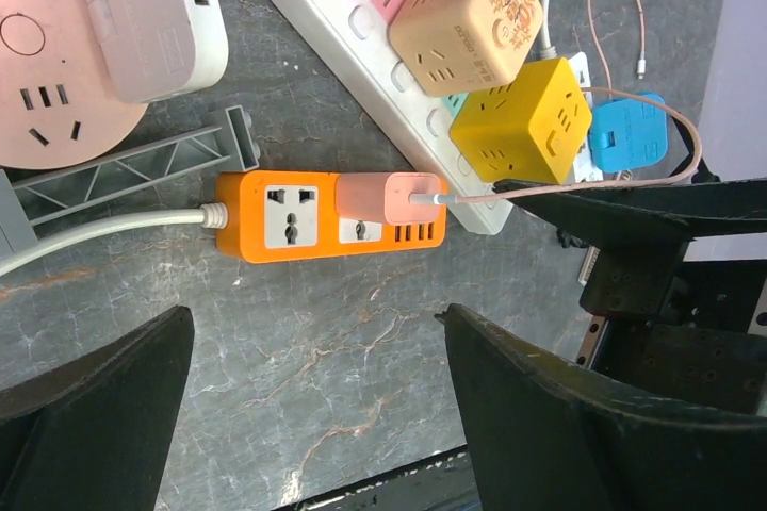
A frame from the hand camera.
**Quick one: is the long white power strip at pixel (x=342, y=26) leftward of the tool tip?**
Nope.

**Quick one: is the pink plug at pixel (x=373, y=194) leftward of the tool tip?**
Nope.

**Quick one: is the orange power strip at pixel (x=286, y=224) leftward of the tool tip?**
Yep.

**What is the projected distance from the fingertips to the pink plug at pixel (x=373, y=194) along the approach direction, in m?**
0.096

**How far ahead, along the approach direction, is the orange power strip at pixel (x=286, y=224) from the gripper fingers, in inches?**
3.6

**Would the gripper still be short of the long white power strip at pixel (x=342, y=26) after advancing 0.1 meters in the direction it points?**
Yep.

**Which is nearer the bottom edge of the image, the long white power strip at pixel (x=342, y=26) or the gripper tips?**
The gripper tips.

